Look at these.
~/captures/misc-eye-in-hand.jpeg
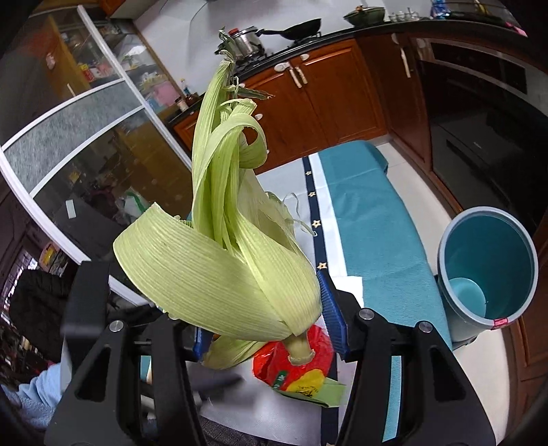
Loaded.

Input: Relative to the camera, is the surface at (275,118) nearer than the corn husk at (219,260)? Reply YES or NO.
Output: NO.
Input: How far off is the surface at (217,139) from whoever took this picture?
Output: Approx. 3.2 inches.
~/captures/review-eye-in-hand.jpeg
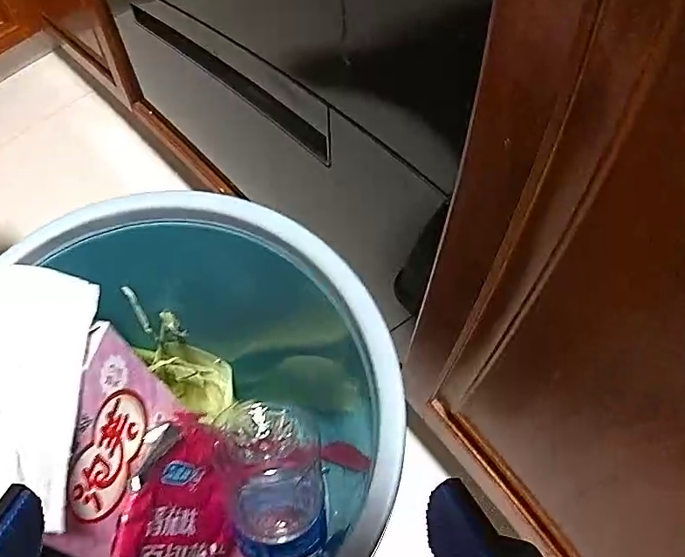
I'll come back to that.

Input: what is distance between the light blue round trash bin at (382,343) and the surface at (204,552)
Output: Approx. 7.6 inches.
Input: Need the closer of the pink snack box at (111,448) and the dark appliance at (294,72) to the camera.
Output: The pink snack box.
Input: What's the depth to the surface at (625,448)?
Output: Approx. 11.9 inches.
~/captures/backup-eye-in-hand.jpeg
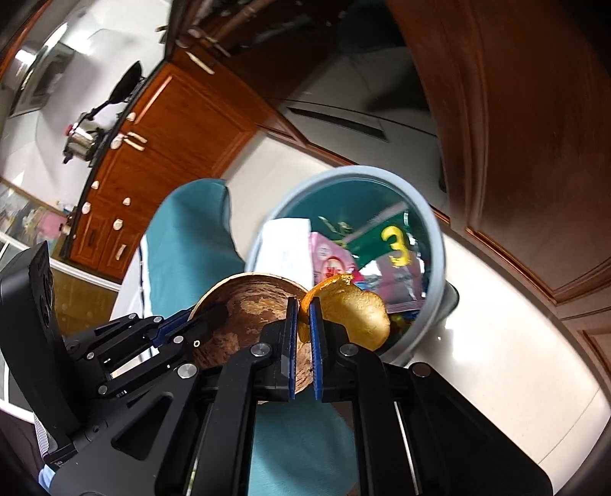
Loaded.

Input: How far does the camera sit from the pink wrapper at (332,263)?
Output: Approx. 11.9 inches.
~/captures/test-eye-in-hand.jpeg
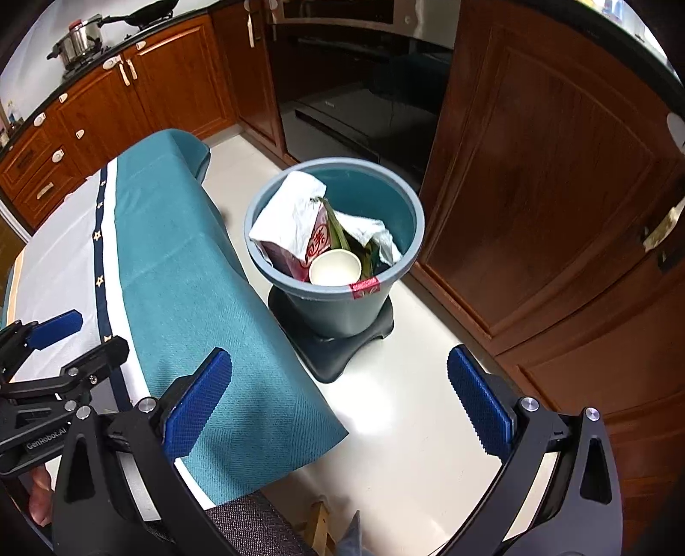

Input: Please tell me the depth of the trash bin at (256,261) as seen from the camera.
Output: Approx. 11.5 inches.
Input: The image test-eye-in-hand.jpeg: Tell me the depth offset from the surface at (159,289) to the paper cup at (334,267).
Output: Approx. 5.5 inches.
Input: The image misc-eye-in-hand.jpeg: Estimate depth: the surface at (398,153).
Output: Approx. 43.3 inches.
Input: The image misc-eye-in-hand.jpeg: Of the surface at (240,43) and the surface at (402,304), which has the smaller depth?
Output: The surface at (402,304).
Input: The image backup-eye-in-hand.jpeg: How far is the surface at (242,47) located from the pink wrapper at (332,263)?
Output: Approx. 18.9 inches.
